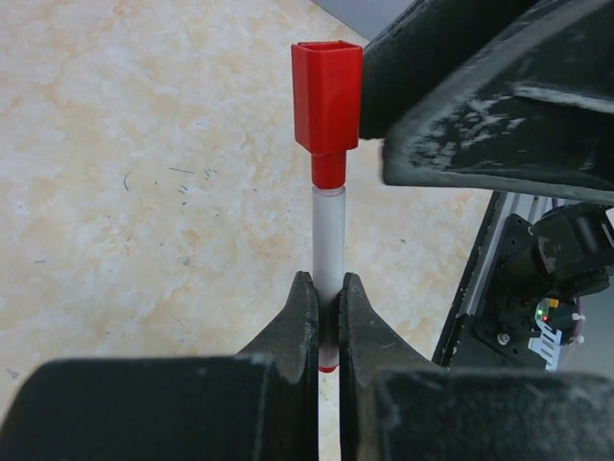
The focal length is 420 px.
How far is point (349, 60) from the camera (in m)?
0.090
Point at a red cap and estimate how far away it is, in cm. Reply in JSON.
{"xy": [326, 61], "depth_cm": 8.7}
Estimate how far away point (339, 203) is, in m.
0.110
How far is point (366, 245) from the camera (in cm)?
47.4
